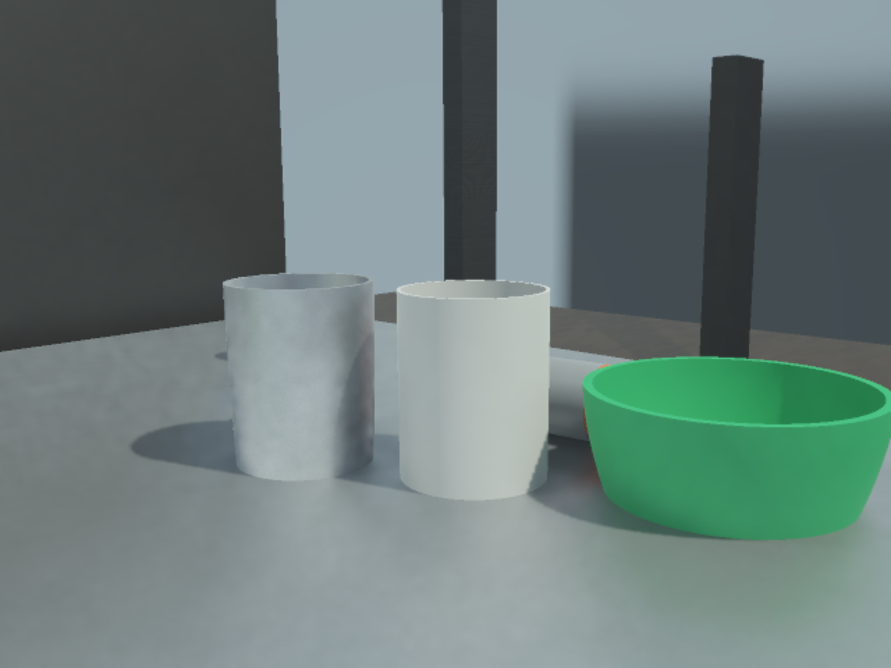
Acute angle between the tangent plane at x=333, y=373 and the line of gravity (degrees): 1
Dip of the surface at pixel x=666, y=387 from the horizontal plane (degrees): 81
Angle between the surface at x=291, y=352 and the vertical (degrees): 1
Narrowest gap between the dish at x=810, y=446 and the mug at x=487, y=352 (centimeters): 1.8
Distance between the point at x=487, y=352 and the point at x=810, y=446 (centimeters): 15.2
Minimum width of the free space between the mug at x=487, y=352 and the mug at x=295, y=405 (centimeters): 1.9
